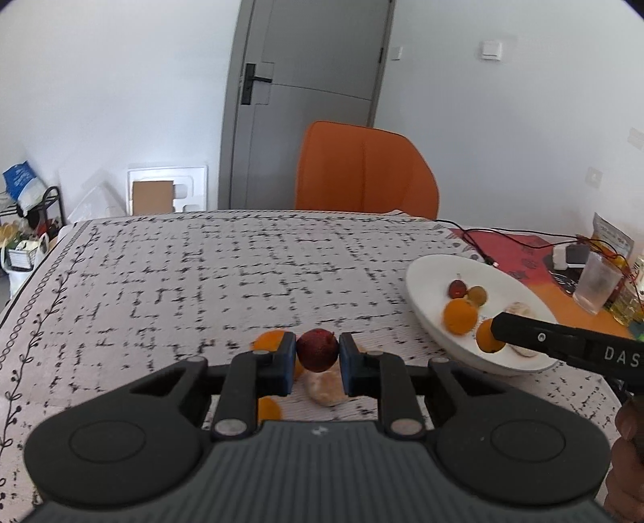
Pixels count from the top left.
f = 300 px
### The bench at <169, 282> and the surface at <504, 110>: distance? (in cm)
114.3cm

### Please report the distance between the lens and the bench at <169, 282>. (in cm)
28.8cm

### The red fruit at <317, 349> to the surface at <502, 357>, how far? (in cm)
23.8cm

### How far is the surface at <565, 262> located from the surface at <514, 106>? (in cm)
62.8cm

### Compute the norm of the vector from the surface at <100, 97> to the surface at <146, 42>. (in cm)
37.8cm

